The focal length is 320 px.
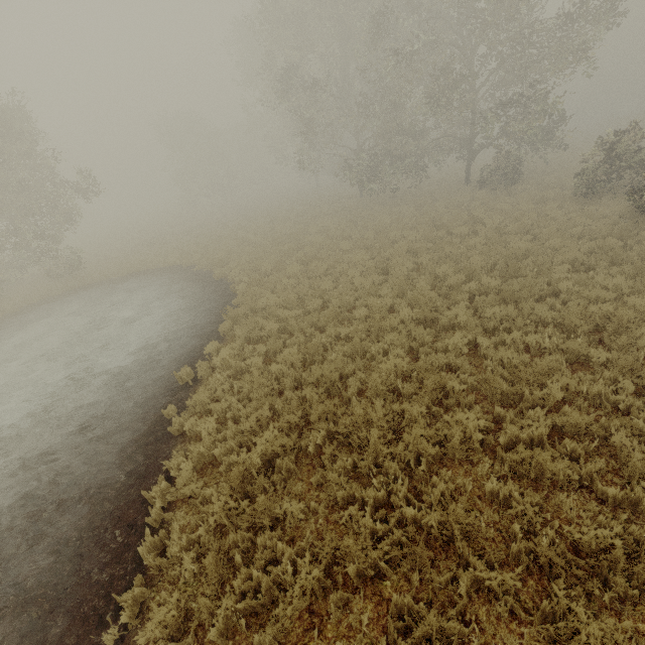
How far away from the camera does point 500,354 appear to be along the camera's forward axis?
6.52m

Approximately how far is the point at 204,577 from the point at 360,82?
3351 cm

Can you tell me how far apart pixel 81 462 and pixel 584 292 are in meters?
12.2

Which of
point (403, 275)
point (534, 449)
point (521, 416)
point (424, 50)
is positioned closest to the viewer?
point (534, 449)

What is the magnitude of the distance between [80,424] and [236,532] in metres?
5.76

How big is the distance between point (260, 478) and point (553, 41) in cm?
2368

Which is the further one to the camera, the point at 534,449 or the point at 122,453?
the point at 122,453

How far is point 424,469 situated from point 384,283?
6973 millimetres

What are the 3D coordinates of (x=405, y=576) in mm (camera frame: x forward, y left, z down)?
(3965, -1022, 3129)

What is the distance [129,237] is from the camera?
3469cm

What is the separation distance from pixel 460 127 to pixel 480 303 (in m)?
23.0

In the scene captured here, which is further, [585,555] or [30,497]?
[30,497]

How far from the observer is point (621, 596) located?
11.3 feet

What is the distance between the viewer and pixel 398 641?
3.27 m

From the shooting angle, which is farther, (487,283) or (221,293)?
(221,293)

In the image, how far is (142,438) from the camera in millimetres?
7082

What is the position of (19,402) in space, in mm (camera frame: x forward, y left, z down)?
(9648, 9060, 2397)

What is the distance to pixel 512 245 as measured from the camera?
11625mm

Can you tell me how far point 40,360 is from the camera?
12.1 m

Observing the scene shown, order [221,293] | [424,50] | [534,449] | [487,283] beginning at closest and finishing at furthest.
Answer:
[534,449] → [487,283] → [221,293] → [424,50]
